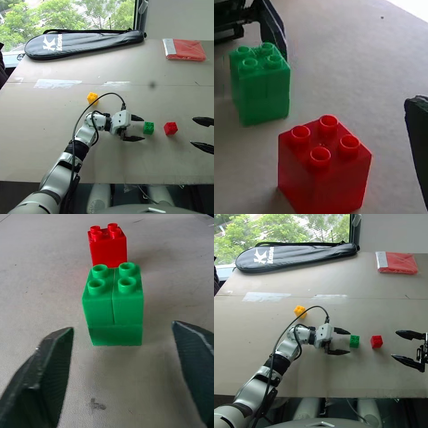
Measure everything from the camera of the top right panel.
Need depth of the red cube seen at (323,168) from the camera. 15.8 cm.
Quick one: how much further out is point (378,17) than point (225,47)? 5.8 cm.
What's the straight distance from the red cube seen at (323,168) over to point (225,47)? 17.6 cm.
